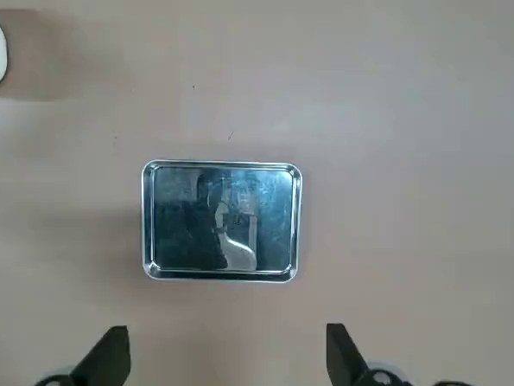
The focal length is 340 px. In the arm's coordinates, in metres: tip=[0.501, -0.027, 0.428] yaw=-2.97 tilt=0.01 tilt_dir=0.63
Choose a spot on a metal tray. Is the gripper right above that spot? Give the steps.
Metal tray: at (222, 220)
Going straight down, the gripper lands at: (247, 211)
Gap right in the picture ≈ -0.044 m
Gap up in the picture ≈ -0.015 m
Picture right, in the arm's axes = (cos(yaw), sin(yaw)) = (cos(-2.97), sin(-2.97)) = (-0.985, -0.171)
Picture up, in the arm's axes = (-sin(yaw), cos(yaw)) = (0.171, -0.985)
Move = gap right · picture right + gap up · picture up = -0.044 · (-0.985, -0.171) + (-0.015) · (0.171, -0.985) = (0.041, 0.022) m
Goal = tip + move = (0.501, -0.027) + (0.041, 0.022) = (0.542, -0.005) m
Length of the move = √(0.041² + 0.022²) = 0.047 m
Lined up (within 0.02 m)? 0.047 ≥ 0.02, so no
